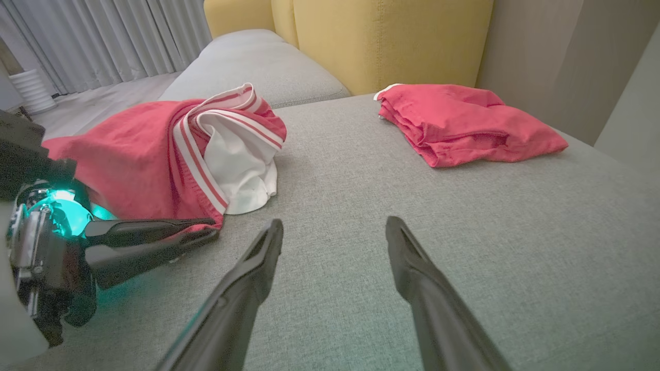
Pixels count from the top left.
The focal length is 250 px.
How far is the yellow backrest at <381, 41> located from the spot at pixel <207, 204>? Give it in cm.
Best guess: 53.8 centimetres.
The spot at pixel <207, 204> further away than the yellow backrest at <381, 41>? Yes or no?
no
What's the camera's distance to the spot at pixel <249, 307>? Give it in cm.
I'd say 7.3 centimetres.
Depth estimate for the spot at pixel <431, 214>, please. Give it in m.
The spot at pixel <431, 214> sits about 0.215 metres away.
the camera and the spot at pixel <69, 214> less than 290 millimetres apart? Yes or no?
yes
